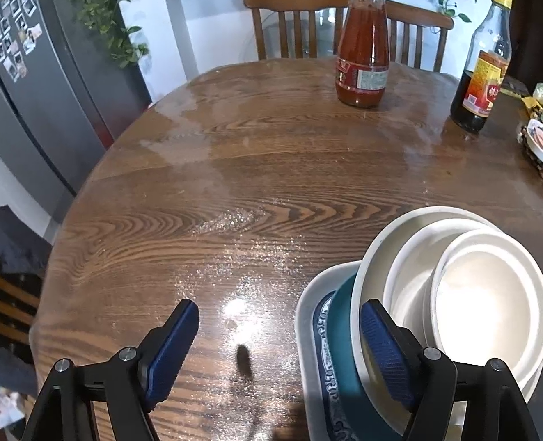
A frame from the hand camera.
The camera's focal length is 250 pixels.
**Question:** what depth is the surface at <286, 333> at
Answer in m. Just the number.
**Answer:** 0.164

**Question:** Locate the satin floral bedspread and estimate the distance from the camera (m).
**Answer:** no satin floral bedspread visible

**Question:** Depth to the round dark wooden table seen at <241, 183>, please. Answer in m. Just the number.
**Answer:** 0.250

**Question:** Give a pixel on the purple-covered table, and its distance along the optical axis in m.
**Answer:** no purple-covered table in this image

**Question:** Point to a red sauce jar.
**Answer:** <363, 46>

**Question:** Now find how far the surface at <194, 209> is from the surface at <182, 401>. Answer in m. Just the number.
**Answer:** 0.171

